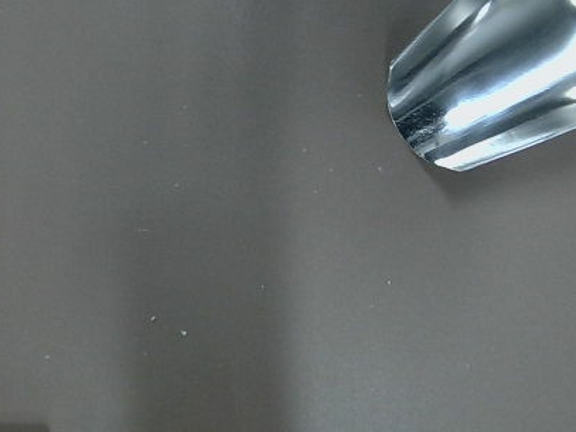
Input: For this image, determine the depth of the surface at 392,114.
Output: Close to 13.9 in.
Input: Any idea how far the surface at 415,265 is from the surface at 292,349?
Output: About 3.2 in.
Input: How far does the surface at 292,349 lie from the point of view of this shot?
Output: 14.6 in, roughly.
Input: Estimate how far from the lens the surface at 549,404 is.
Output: Depth: 14.1 in.
